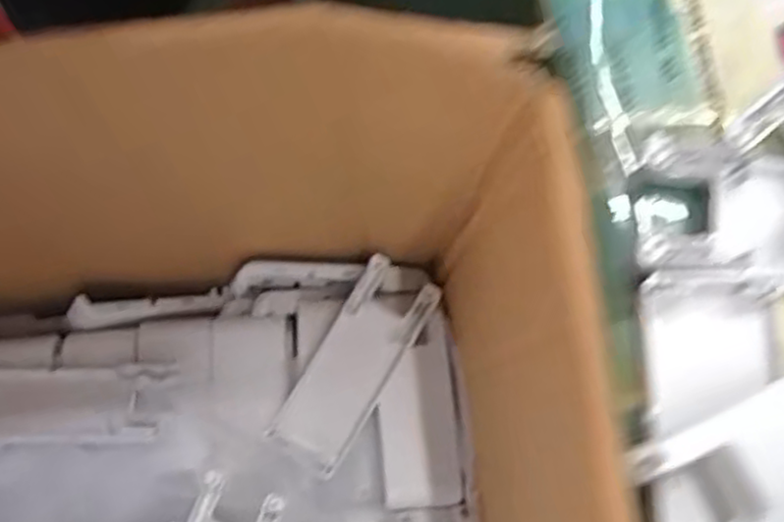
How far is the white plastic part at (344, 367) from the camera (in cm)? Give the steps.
Edge pixels: (432, 282), (316, 474)
Physical span: about 11.0 cm
Apparent span = sqrt((432 - 316)^2 + (474 - 282)^2) = 224 px
Focal length: about 720 px
Distance = focal length * physical span / apparent span = 720 * 11.0 / 224 = 35.4 cm
